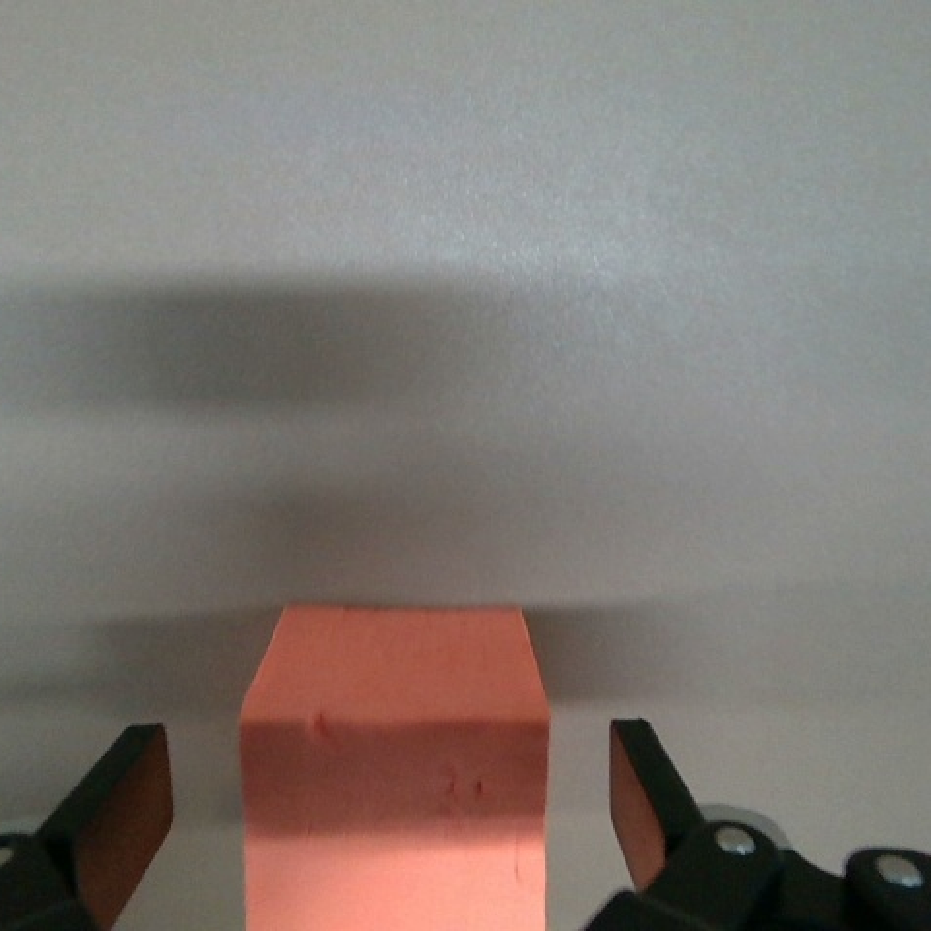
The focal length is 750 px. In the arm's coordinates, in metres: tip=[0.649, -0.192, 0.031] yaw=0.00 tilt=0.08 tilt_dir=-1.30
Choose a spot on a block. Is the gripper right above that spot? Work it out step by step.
Block: at (392, 767)
Going straight down, the gripper lands at: (391, 741)
Gap right in the image: about 0.001 m
Gap up in the image: about 0.005 m (as if seen from straight overhead; perspective puts the point's pixel below the landing spot)
Image right, in the arm's axes = (cos(yaw), sin(yaw)) = (cos(0.00), sin(0.00)) = (1.000, 0.000)
Image up, in the arm's axes = (-sin(yaw), cos(yaw)) = (0.000, 1.000)
Move = gap right * image right + gap up * image up = 0.001 * (1.000, 0.000) + 0.005 * (0.000, 1.000) = (0.001, 0.005) m
Target = tip + move = (0.649, -0.192) + (0.001, 0.005) = (0.650, -0.187) m
Length of the move = sqrt(0.001^2 + 0.005^2) = 0.005 m
Lined up (within 0.02 m)? 0.005 < 0.02, so yes
